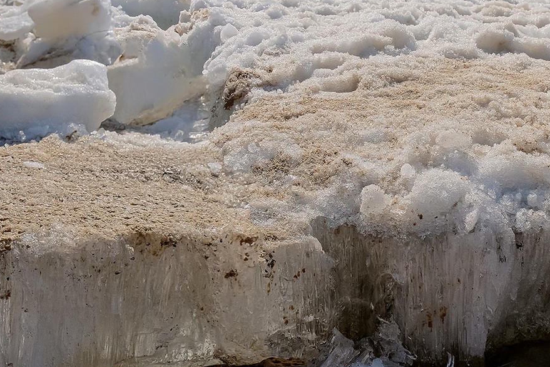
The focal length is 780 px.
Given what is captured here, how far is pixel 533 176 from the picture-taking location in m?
2.86

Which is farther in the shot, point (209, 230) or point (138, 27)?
point (138, 27)

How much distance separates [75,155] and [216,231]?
940 mm

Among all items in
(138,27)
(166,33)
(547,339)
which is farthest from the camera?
(138,27)

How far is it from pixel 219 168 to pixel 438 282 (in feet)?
2.96

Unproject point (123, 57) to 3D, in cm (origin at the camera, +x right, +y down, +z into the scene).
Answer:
(-92, -76, 464)

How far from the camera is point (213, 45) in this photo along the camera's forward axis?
184 inches

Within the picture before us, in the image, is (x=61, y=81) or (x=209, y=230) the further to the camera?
(x=61, y=81)

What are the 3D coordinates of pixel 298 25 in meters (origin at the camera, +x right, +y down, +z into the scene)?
(0.13, -0.96, 4.78)

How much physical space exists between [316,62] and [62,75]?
4.25ft

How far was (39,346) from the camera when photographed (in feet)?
7.42

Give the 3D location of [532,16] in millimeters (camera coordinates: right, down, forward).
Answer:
(1538, -1008, 4950)

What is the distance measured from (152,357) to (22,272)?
51 centimetres

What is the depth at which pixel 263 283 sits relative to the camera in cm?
242

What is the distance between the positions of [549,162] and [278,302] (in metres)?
1.13

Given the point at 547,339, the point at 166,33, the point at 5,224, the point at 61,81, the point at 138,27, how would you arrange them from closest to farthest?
the point at 5,224 → the point at 547,339 → the point at 61,81 → the point at 166,33 → the point at 138,27

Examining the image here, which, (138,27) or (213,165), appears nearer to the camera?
(213,165)

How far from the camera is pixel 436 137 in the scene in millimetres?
2973

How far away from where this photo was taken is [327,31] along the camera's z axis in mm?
4593

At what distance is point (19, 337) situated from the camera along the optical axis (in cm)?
224

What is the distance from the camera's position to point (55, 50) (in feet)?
17.6

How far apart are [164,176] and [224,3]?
3.05 meters

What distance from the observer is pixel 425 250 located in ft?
8.59
